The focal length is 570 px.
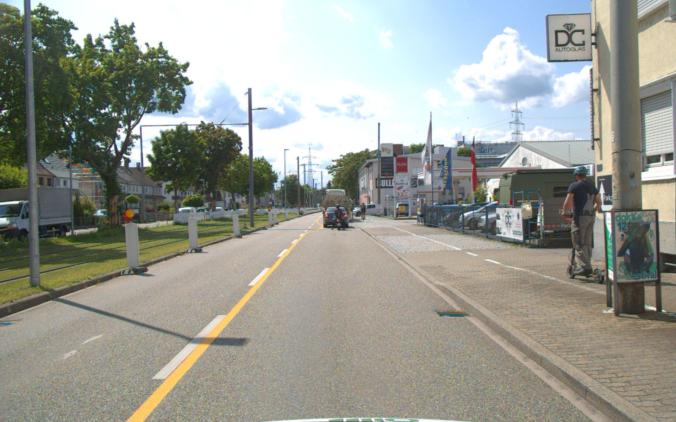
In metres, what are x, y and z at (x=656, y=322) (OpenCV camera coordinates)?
(3.63, 1.27, 6.60)

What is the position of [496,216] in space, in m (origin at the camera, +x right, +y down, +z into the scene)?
(5.90, 0.34, 21.84)

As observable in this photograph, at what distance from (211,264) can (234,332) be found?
29.0 ft

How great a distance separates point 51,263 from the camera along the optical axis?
17390 millimetres

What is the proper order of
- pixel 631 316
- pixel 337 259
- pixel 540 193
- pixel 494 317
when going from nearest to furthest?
pixel 631 316 → pixel 494 317 → pixel 337 259 → pixel 540 193

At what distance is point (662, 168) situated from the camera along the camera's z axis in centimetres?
1103

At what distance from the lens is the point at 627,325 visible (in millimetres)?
6611

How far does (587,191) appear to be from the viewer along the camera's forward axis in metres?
9.93

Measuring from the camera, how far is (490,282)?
10587mm

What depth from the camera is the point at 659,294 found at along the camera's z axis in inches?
328

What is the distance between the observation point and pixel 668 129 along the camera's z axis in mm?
10773

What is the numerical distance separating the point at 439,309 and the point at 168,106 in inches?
1400

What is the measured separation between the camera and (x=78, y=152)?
37.0m

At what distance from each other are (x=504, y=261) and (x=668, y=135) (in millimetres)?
4916

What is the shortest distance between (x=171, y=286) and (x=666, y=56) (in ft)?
33.6

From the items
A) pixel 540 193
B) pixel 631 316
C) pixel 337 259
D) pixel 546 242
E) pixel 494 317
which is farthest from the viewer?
pixel 540 193

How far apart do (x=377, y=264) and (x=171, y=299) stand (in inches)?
257

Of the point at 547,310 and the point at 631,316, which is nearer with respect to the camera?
the point at 631,316

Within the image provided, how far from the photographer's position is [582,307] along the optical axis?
7.77 metres

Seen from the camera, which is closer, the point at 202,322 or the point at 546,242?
the point at 202,322

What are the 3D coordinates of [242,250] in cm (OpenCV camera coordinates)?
(-348, 142, 1958)

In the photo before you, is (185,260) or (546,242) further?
(546,242)

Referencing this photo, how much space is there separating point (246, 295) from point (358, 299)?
1.92 m
